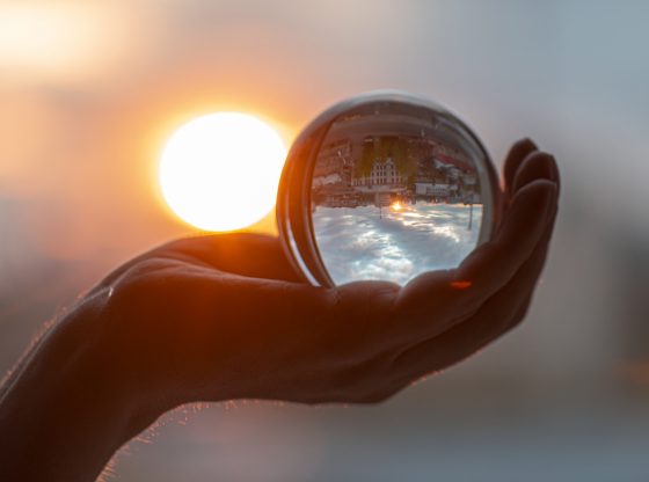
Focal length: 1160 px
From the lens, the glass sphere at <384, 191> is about 41 centimetres away.
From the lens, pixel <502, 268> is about 36 centimetres away.
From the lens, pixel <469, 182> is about 42 centimetres away.
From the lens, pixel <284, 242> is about 44 centimetres away.
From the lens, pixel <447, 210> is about 41 centimetres away.
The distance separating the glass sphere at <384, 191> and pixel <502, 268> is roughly 6 centimetres.
